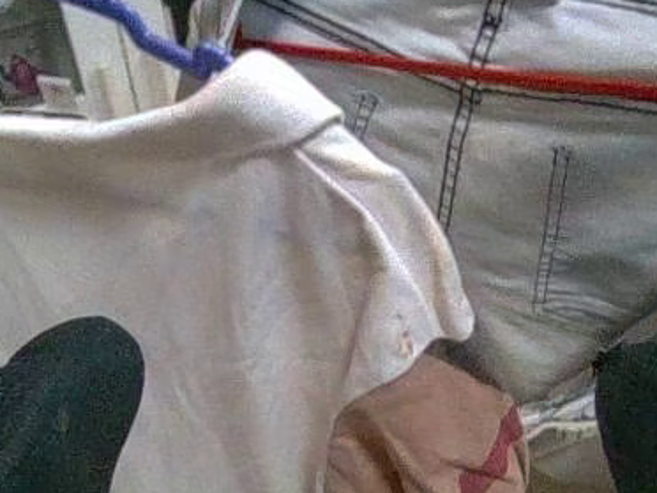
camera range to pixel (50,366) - 7.8 centimeters.
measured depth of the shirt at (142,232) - 27.6 centimeters.
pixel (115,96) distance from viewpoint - 94.6 centimeters.
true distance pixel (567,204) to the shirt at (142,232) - 20.3 centimeters.
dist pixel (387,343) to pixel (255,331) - 5.7 centimeters.
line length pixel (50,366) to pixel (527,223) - 31.5 centimeters.
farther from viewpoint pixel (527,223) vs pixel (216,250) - Pixel (527,223).
